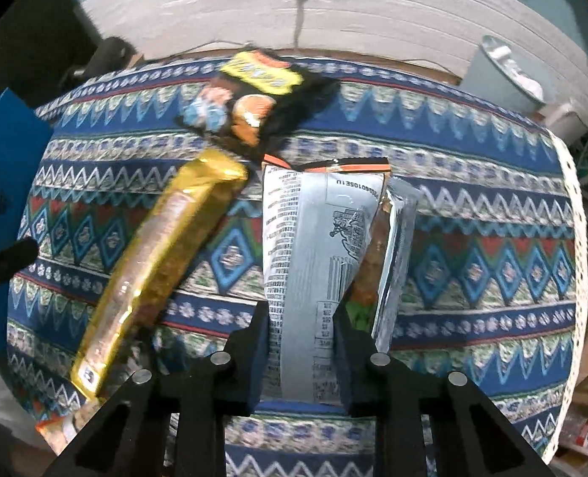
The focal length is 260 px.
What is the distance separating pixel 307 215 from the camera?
0.371 ft

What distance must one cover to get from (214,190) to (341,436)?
18.6 cm

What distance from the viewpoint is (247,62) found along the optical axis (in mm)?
157

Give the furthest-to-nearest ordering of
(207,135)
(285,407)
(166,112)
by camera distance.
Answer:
1. (166,112)
2. (207,135)
3. (285,407)

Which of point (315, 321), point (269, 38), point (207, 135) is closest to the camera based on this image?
point (315, 321)

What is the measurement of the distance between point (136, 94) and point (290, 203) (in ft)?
0.716

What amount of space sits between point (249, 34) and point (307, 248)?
0.828 m

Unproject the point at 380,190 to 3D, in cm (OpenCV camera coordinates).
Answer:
(4.4, -2.5, 12.8)

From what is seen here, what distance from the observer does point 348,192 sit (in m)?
0.119

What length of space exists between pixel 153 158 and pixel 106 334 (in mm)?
145

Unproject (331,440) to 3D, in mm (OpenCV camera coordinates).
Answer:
(24, 136, 137)

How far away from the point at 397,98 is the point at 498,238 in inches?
5.56

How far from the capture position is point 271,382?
0.098m

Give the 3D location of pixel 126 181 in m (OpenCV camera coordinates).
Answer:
(-0.145, -0.050, 0.188)

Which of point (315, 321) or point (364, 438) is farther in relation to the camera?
point (364, 438)

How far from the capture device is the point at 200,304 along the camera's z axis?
16.9 centimetres

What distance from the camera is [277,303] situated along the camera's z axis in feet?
0.340

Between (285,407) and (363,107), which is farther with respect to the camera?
(363,107)

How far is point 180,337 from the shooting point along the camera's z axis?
162mm

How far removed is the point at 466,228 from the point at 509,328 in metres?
0.091

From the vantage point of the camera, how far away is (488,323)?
151mm

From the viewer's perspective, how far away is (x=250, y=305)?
0.556 ft
